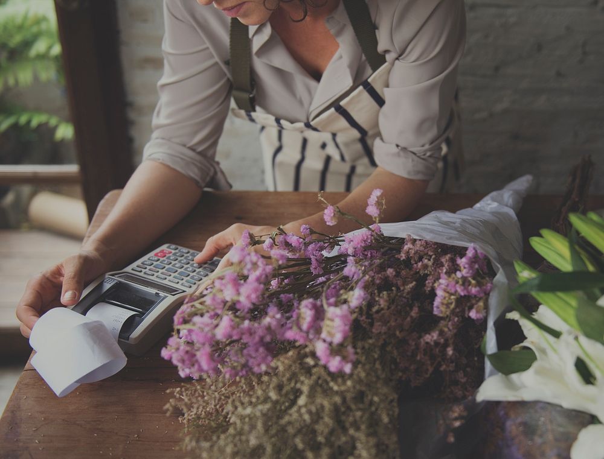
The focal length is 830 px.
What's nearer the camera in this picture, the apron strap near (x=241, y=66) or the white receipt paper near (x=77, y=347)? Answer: white receipt paper
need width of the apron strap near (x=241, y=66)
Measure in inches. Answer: 1
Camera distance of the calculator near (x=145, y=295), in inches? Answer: 43
